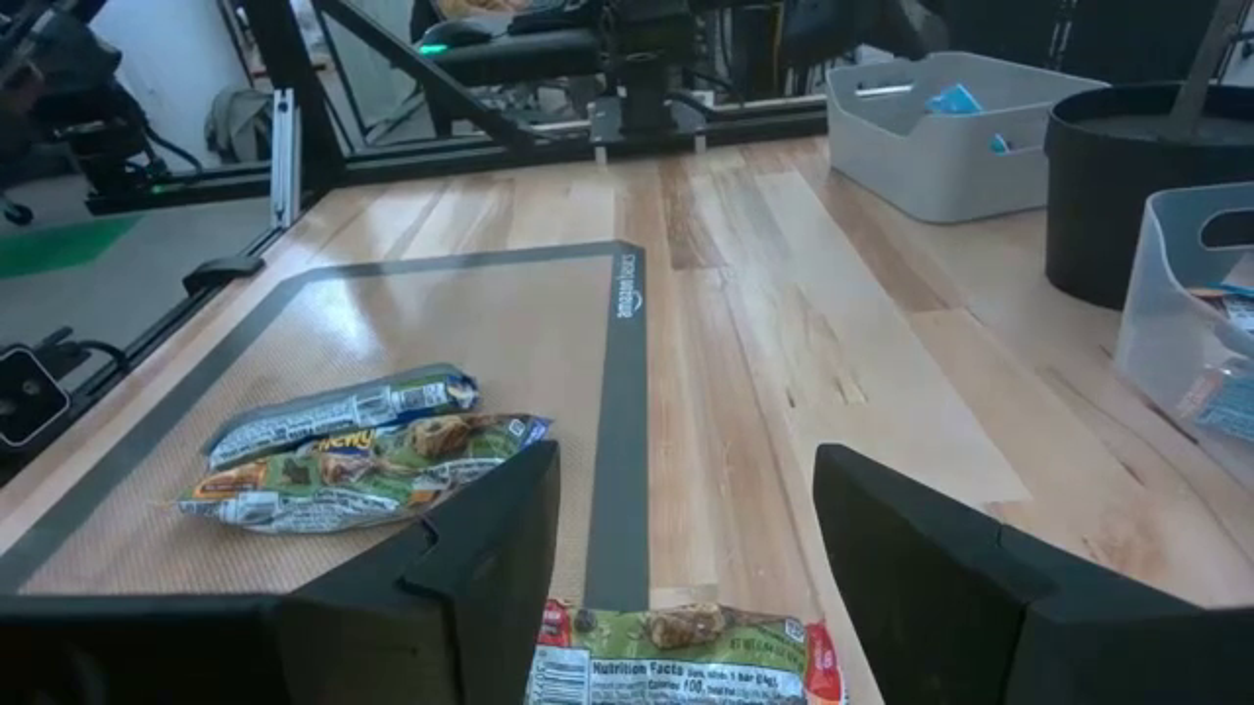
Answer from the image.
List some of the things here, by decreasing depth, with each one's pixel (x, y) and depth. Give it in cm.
- gray backpack: [238, 122], 346.5 cm
- gray plastic bin: [935, 169], 45.9 cm
- brown baking mat: [557, 333], 40.4 cm
- green snack bar package: [406, 396], 31.9 cm
- black plant pot: [1108, 153], 31.8 cm
- clear plastic bin: [1168, 337], 28.4 cm
- green snack bar package: [388, 472], 28.0 cm
- green snack bar package: [700, 653], 20.0 cm

